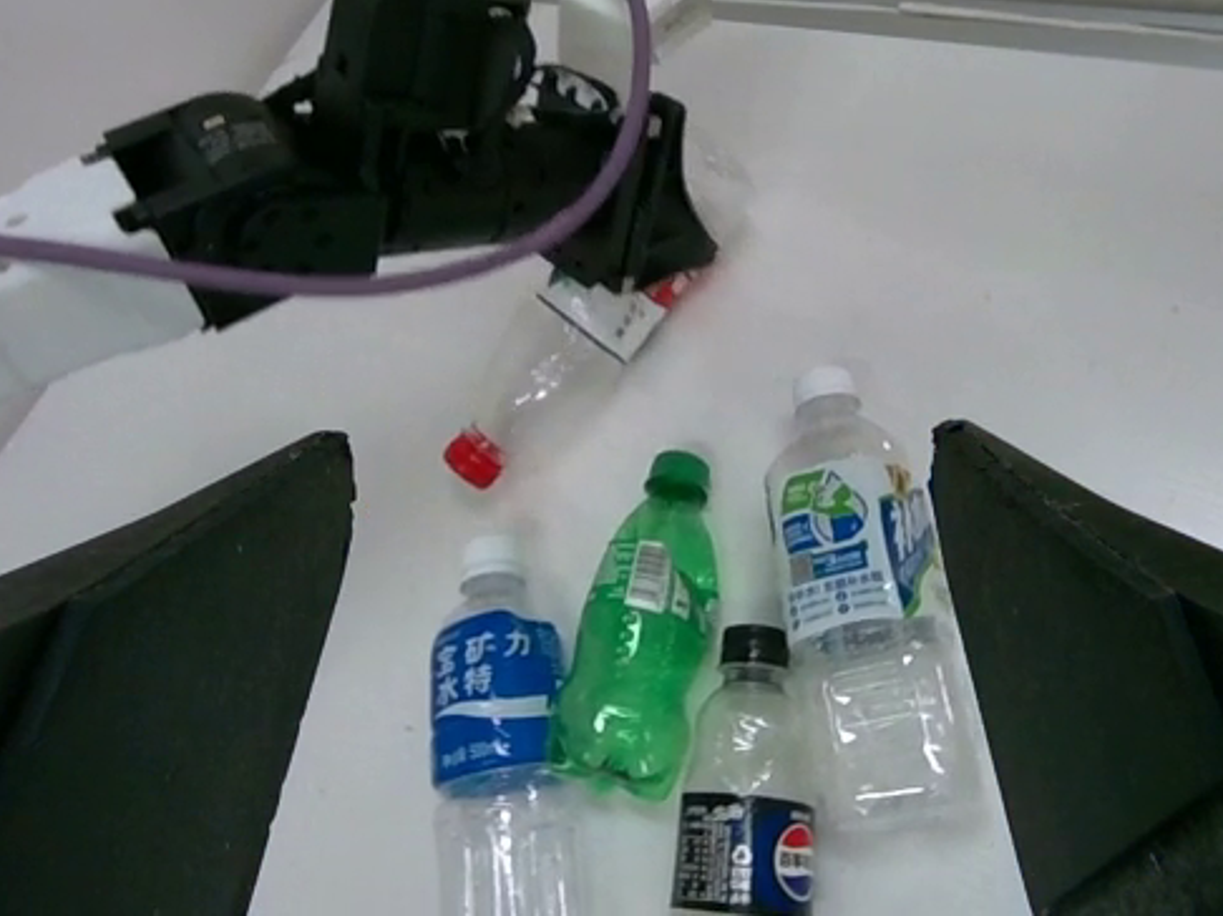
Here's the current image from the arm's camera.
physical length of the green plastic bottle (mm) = 157
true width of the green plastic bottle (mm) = 56
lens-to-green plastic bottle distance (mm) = 433
